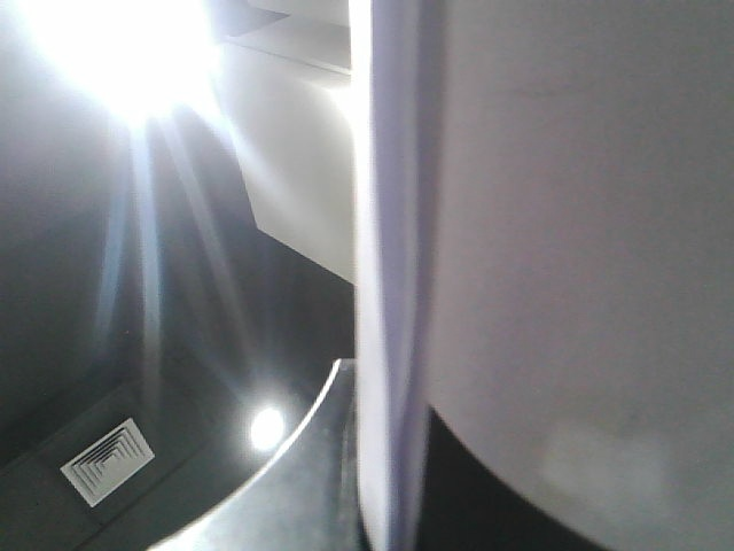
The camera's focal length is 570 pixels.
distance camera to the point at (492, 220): 42 centimeters
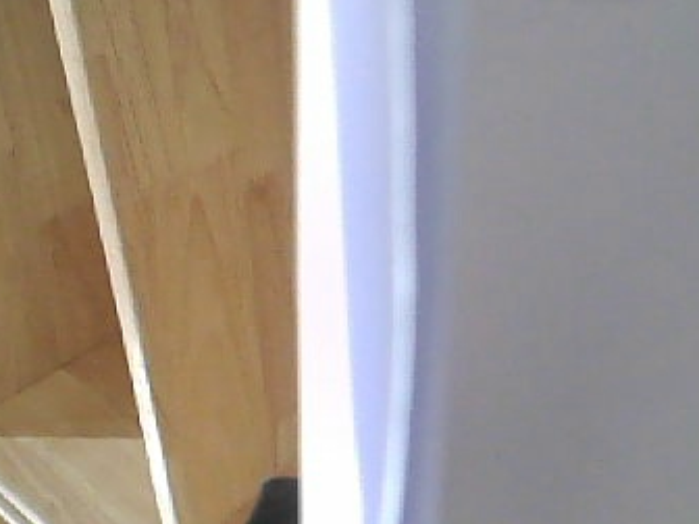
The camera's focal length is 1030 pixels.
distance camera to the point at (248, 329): 50 centimeters
